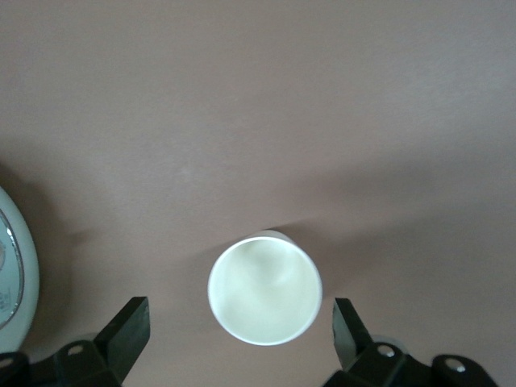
The left/right gap between the gripper fingers and the white round cup @ (x=264, y=282) measures 0.5 inches right.
Counting only the direction the gripper points, the white round cup @ (x=264, y=282) is ahead of the jaw tips by 4.7 inches.
